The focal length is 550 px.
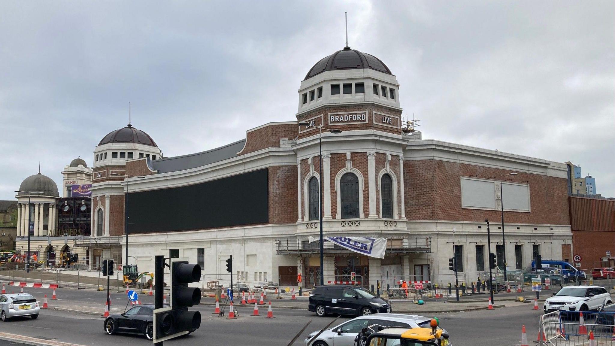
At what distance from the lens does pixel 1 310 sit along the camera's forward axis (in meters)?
27.8

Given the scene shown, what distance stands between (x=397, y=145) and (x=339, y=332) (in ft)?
110

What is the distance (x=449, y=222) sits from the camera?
51219 mm

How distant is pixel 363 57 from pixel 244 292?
78.1ft

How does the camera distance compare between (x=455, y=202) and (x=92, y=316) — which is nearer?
(x=92, y=316)

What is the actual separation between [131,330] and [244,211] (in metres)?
33.8

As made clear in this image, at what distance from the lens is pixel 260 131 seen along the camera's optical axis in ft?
180

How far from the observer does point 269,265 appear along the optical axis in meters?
51.2

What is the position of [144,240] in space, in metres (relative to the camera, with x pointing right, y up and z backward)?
(-20.88, -8.62, -70.44)

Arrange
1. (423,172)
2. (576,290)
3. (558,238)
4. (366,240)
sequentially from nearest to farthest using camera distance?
1. (576,290)
2. (366,240)
3. (423,172)
4. (558,238)

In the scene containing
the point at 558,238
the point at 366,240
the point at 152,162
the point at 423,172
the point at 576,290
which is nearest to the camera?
the point at 576,290

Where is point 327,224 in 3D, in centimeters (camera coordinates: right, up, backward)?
(163, -425, -4572)

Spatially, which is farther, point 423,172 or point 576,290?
point 423,172

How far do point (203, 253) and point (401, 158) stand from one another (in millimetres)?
25996

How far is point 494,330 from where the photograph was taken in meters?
22.2

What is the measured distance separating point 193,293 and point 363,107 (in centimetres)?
4185

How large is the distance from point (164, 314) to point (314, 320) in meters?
21.0

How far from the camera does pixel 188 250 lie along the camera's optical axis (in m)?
64.0

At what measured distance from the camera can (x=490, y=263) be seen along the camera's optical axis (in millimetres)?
35062

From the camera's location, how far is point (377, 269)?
1772 inches

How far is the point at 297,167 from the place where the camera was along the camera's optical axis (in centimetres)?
5050

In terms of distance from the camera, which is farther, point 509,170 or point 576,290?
point 509,170

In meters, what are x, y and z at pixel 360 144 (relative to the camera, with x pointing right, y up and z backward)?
(4.44, 2.42, -46.38)
